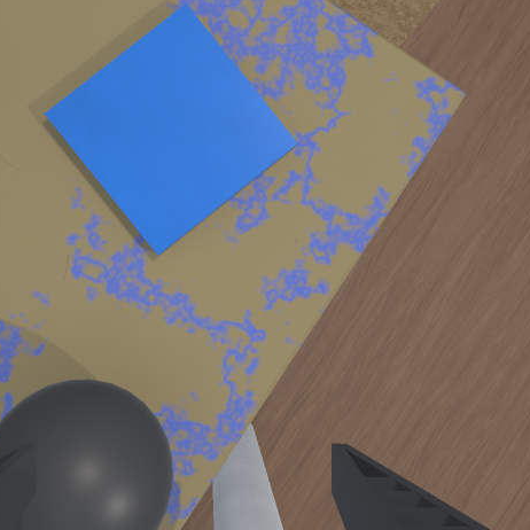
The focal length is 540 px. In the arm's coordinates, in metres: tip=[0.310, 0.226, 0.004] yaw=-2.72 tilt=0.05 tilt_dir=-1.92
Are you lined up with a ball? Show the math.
Ball: pixel (90, 458)
Going straight down, the gripper lands at: (193, 378)
Error right in the image: about -0.030 m
Error up in the image: about -0.011 m
Image right, in the arm's axes = (cos(yaw), sin(yaw)) = (cos(-2.72), sin(-2.72)) = (-0.912, -0.409)
Image up, in the arm's axes = (-sin(yaw), cos(yaw)) = (0.409, -0.912)
Move = error right * image right + error up * image up = -0.030 * (-0.912, -0.409) + (-0.011) * (0.409, -0.912) = (0.023, 0.022) m
New position = tip + move = (0.310, 0.226) + (0.023, 0.022) = (0.333, 0.248) m
Distance to move = sqrt(0.023^2 + 0.022^2) = 0.032 m
Lined up (within 0.02 m)? 0.032 >= 0.02, so no
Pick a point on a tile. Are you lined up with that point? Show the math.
Tile: pixel (171, 129)
Going straight down, the gripper lands at: (193, 378)
Error right in the image: about -0.008 m
Error up in the image: about 0.103 m
Image right, in the arm's axes = (cos(yaw), sin(yaw)) = (cos(-2.72), sin(-2.72)) = (-0.912, -0.409)
Image up, in the arm's axes = (-sin(yaw), cos(yaw)) = (0.409, -0.912)
Move = error right * image right + error up * image up = -0.008 * (-0.912, -0.409) + 0.103 * (0.409, -0.912) = (0.049, -0.091) m
New position = tip + move = (0.310, 0.226) + (0.049, -0.091) = (0.359, 0.135) m
Distance to move = sqrt(0.049^2 + (-0.091)^2) = 0.103 m
Lined up (within 0.02 m)? 0.103 >= 0.02, so no
